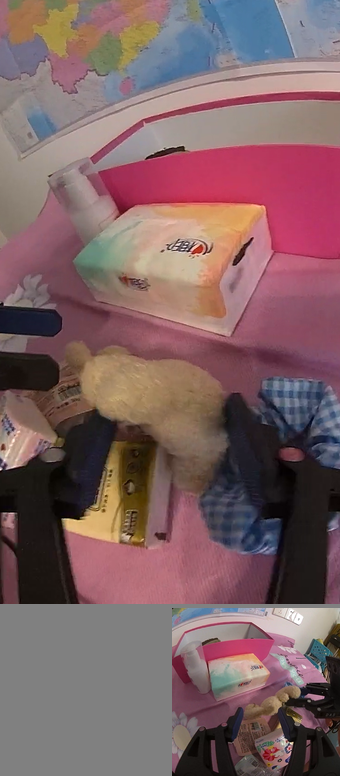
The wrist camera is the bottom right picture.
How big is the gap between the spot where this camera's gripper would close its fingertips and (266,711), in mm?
12

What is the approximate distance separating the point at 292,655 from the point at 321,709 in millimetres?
338

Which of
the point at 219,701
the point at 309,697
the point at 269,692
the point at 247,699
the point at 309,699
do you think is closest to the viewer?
the point at 309,699

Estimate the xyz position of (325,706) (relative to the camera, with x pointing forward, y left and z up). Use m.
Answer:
(0.100, -0.123, -0.027)

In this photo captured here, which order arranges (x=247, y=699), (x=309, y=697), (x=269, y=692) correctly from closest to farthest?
(x=247, y=699) < (x=269, y=692) < (x=309, y=697)

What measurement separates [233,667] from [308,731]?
0.518 feet

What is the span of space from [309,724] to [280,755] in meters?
0.140

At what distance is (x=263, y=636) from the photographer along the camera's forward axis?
221 millimetres

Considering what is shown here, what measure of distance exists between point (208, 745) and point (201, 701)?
0.125 metres

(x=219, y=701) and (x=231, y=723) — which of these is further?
(x=219, y=701)

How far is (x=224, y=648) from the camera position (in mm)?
148

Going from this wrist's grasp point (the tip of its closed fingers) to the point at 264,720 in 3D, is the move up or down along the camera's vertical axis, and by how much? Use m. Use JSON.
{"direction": "down", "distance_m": 0.025}

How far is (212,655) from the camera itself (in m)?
0.145

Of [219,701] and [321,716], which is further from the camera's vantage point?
[219,701]

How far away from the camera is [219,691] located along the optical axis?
5.18 inches

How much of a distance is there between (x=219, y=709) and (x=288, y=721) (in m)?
0.137

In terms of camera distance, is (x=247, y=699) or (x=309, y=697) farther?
(x=309, y=697)

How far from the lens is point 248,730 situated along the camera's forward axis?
5.26 inches

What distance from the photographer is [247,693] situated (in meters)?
0.189

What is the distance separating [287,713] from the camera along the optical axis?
156mm

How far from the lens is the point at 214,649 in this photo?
0.136m

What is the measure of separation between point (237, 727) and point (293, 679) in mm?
245

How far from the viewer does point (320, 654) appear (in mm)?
529

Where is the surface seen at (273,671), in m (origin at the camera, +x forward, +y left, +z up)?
(0.251, -0.057, 0.067)

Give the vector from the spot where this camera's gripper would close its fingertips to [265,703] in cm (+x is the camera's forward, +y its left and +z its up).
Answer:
(0.6, -1.0, 1.0)

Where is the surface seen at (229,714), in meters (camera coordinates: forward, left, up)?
(0.155, 0.056, -0.046)

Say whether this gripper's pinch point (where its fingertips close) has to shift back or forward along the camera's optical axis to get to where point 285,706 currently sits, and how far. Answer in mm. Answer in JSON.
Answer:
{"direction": "forward", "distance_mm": 35}
